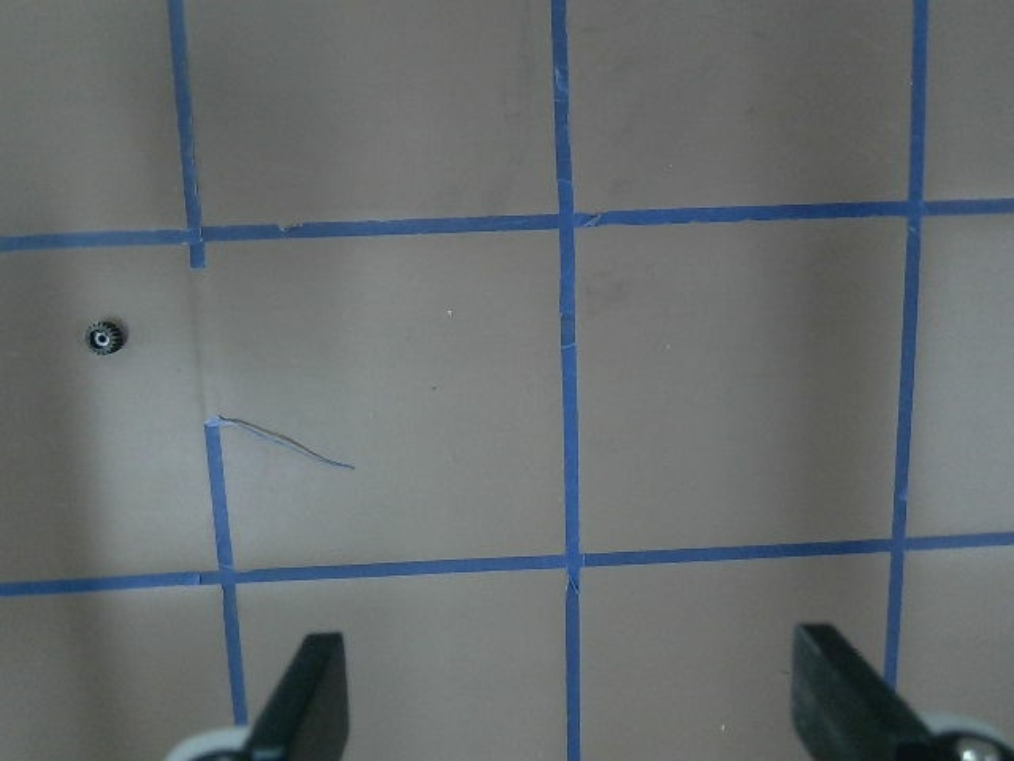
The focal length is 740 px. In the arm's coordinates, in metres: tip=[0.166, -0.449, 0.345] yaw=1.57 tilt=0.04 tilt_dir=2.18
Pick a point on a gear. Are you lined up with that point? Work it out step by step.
Gear: at (103, 336)
Going straight down, the gripper lands at: (512, 419)
Offset right in the image ~ -0.272 m
Offset up in the image ~ 0.066 m
Image right, in the arm's axes = (cos(yaw), sin(yaw)) = (cos(1.57), sin(1.57)) = (0.001, 1.000)
Image up, in the arm's axes = (-sin(yaw), cos(yaw)) = (-1.000, 0.001)
Move = offset right * image right + offset up * image up = -0.272 * (0.001, 1.000) + 0.066 * (-1.000, 0.001) = (-0.066, -0.272) m
Goal = tip + move = (0.166, -0.449) + (-0.066, -0.272) = (0.100, -0.721) m
Length of the move = sqrt((-0.066)**2 + (-0.272)**2) = 0.280 m
Lined up (within 0.02 m)? 0.280 >= 0.02, so no
